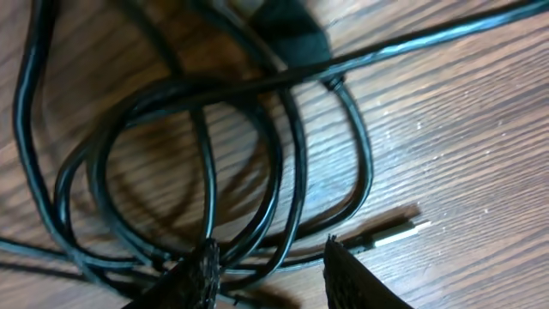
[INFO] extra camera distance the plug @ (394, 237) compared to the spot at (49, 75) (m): 0.05
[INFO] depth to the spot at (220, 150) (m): 0.11
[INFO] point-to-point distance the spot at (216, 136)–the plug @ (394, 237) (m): 0.10
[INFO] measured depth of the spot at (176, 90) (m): 0.09
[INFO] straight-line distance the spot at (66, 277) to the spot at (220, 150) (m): 0.11
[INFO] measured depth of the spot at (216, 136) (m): 0.11
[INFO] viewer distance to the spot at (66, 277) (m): 0.14
